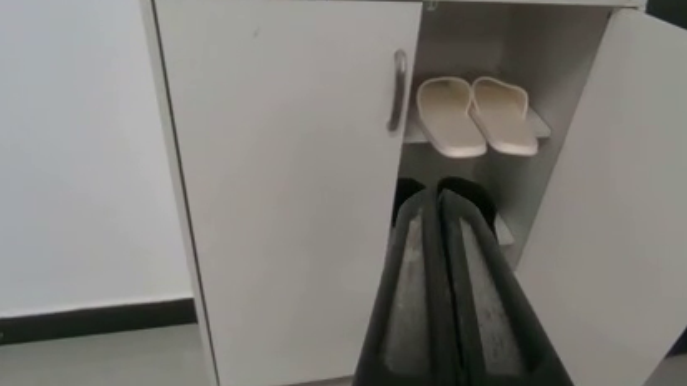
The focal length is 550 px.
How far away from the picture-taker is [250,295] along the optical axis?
2.722ft

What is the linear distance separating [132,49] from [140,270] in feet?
1.595

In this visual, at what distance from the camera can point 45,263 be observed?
44.19 inches

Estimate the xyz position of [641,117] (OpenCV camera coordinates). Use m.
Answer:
(0.386, -0.099, 0.677)

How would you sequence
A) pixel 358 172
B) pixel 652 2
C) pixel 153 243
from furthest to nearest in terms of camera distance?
pixel 153 243 → pixel 652 2 → pixel 358 172

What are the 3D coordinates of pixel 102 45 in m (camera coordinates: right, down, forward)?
(-0.369, -0.225, 0.889)

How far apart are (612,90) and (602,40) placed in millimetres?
66

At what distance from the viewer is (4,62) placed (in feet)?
2.901

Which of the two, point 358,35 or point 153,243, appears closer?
point 358,35

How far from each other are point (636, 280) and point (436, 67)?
50.7 centimetres

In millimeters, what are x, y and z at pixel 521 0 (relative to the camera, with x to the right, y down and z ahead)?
(202, -217, 613)

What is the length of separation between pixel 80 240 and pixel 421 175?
68.7 cm

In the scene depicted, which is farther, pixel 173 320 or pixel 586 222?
pixel 173 320

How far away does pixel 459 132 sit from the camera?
792 millimetres

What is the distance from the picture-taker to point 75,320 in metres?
1.213

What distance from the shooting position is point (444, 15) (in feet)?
3.082

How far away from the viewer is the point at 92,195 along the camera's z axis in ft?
3.426

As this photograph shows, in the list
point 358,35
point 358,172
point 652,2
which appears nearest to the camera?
point 358,35

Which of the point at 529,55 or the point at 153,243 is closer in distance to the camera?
the point at 529,55

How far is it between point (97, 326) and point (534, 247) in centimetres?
95.7

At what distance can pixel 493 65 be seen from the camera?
3.344ft

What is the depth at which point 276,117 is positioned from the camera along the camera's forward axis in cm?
65.1

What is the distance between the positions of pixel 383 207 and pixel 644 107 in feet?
1.207
